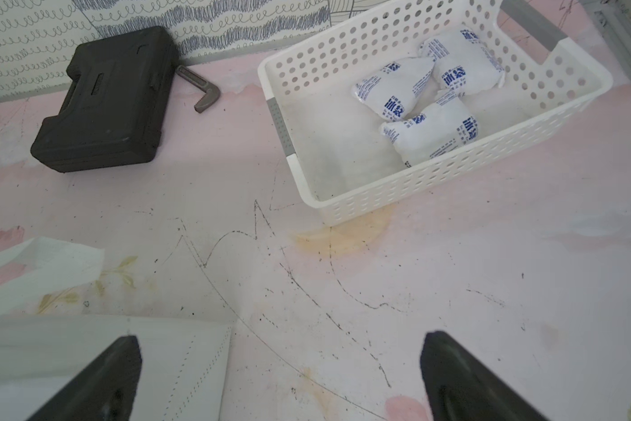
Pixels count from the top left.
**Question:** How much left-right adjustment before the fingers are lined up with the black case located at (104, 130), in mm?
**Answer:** Looks like 256 millimetres to the left.

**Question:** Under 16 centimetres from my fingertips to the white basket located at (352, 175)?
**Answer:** no

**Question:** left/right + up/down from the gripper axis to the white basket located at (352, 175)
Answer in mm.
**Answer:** It's 90 millimetres to the right and 79 millimetres down.

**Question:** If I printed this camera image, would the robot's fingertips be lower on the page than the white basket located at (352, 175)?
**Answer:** Yes.

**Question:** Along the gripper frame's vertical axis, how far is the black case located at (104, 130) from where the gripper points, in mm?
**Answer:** The up/down move of the end effector in its own frame that lines it up with the black case located at (104, 130) is 51 millimetres down.

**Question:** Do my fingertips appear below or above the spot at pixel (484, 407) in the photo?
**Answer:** In the photo, the fingertips are above the spot at pixel (484, 407).

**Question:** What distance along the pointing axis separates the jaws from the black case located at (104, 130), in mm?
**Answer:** Around 356 millimetres to go.

